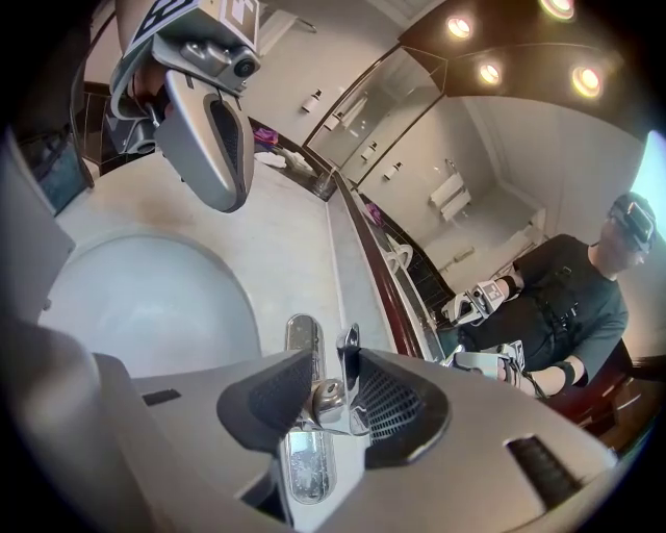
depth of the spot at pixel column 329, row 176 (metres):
0.64
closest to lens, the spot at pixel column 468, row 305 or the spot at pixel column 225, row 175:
spot at pixel column 225, row 175
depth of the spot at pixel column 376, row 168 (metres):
1.12
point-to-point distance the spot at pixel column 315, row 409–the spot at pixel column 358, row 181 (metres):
1.41
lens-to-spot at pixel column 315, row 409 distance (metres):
0.12
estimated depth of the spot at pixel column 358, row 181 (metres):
1.21
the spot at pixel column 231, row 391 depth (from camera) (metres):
0.05
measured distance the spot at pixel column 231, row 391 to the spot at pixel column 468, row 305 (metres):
0.55
